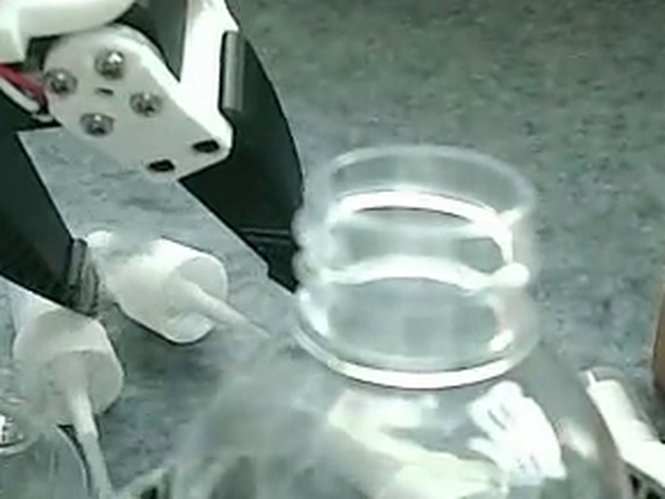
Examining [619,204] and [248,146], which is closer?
[248,146]

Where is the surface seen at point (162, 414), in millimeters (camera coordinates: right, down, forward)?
(-40, 39, 250)

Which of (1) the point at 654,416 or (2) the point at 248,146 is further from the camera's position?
(1) the point at 654,416

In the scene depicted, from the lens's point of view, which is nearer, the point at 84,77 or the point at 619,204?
the point at 84,77

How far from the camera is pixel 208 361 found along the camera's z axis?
262 millimetres

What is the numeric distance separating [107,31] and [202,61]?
0.069ft

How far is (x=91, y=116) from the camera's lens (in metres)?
0.187

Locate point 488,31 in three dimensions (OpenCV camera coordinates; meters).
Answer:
(0.055, -0.077, 0.366)

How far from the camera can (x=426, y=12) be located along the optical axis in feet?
1.236

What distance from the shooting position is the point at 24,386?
25.1 cm

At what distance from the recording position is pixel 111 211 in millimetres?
304

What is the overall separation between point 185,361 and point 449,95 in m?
0.133

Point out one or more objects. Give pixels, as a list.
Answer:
- uncapped bottle [412, 278]

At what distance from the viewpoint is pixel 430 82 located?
345 mm

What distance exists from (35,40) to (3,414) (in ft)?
0.356

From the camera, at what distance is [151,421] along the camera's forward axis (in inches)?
9.80

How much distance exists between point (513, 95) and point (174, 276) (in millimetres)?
140

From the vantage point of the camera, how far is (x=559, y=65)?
0.349m
